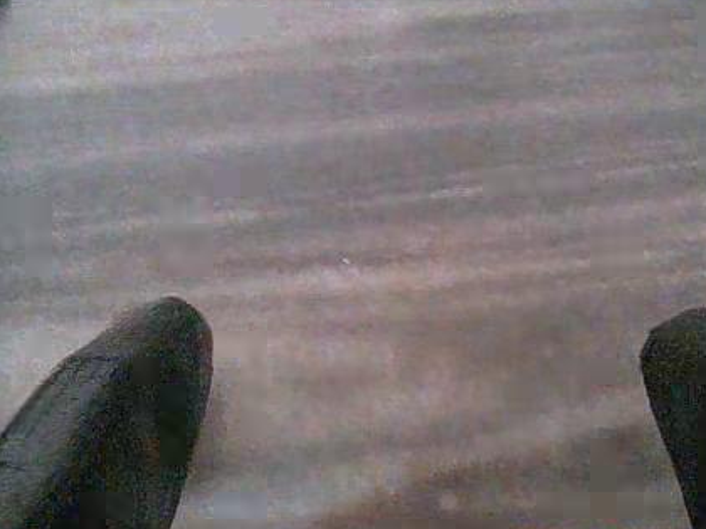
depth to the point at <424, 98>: 6.3 in.
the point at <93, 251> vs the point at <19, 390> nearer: The point at <19, 390>.
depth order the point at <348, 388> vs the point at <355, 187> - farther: The point at <355, 187>.
